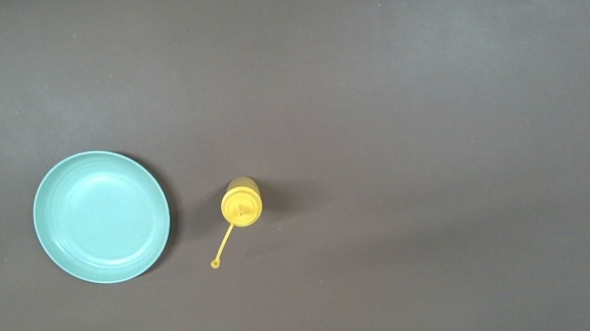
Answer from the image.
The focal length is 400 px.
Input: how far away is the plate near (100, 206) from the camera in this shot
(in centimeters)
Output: It's roughly 59.2 centimeters from the lens.
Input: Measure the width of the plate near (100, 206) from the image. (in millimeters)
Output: Around 200 millimeters across.
